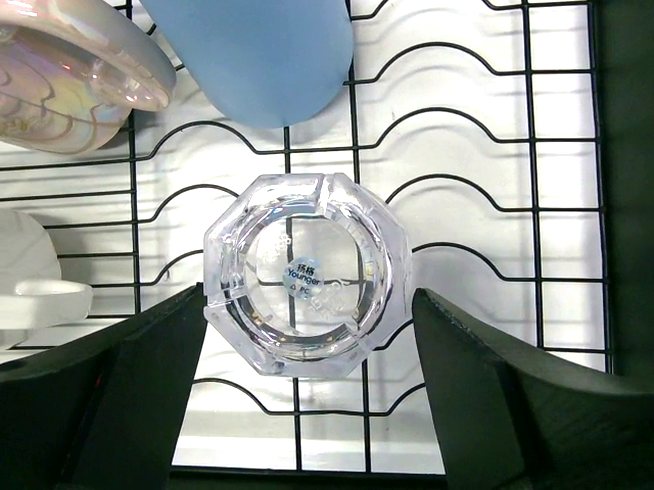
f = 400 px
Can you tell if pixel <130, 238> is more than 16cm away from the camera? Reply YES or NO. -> YES
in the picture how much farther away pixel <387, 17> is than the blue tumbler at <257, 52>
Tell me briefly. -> Pixel <387, 17> is farther by 8.2cm.
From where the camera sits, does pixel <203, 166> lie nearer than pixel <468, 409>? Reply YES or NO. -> NO
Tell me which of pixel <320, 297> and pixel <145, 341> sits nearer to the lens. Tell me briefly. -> Pretty sure it's pixel <145, 341>.
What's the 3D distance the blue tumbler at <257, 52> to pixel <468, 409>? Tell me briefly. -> ~13.8cm
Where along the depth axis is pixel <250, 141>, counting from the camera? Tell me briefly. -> Approximately 24.0cm.
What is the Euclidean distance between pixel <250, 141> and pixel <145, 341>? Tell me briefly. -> About 16.6cm apart.
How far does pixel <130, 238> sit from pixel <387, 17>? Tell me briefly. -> Looks like 20.4cm.
